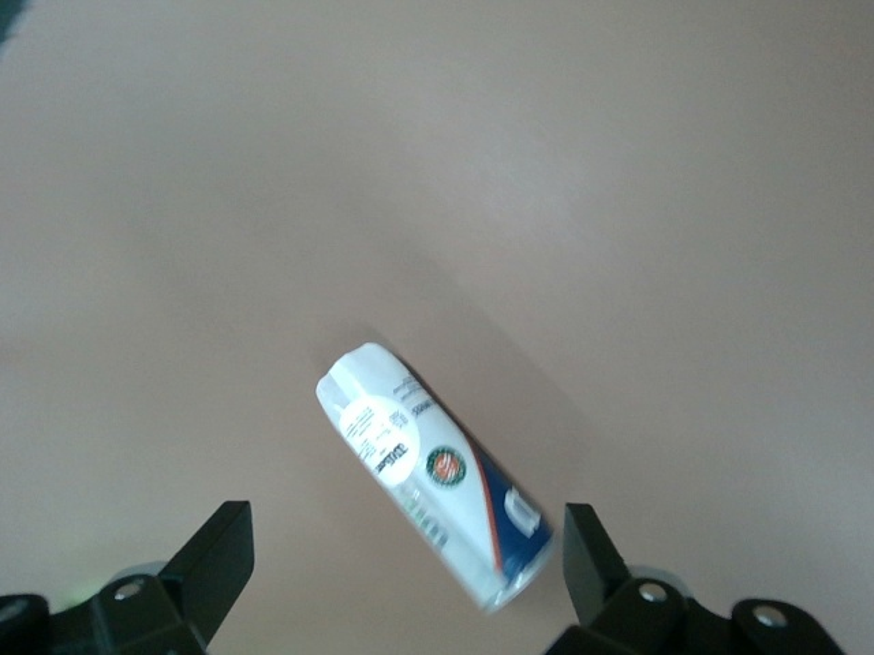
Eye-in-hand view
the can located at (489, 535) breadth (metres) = 0.071
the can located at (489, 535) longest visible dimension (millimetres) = 210
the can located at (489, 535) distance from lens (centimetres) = 36.1
